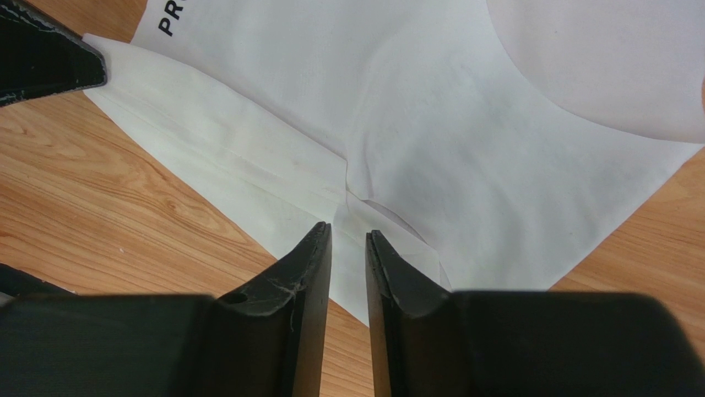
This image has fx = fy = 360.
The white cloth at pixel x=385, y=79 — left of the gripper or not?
no
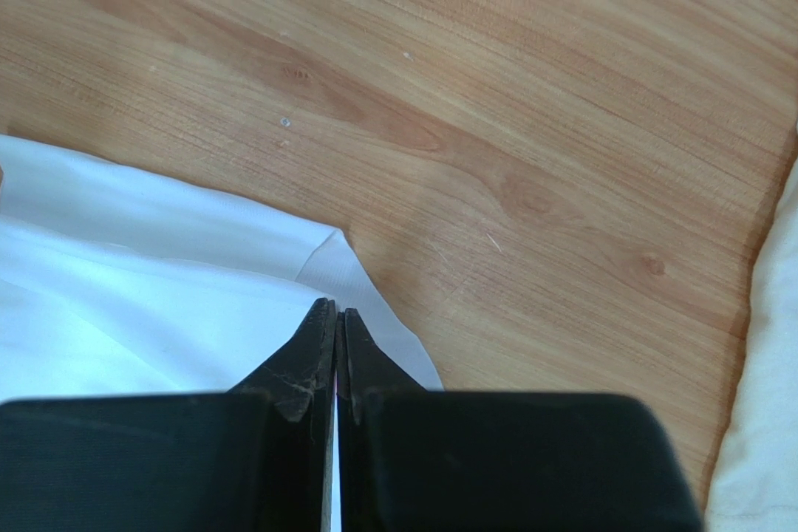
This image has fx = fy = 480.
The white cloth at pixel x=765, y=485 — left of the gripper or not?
no
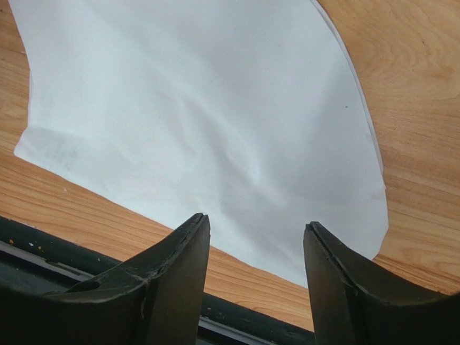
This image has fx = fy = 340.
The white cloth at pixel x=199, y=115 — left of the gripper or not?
yes
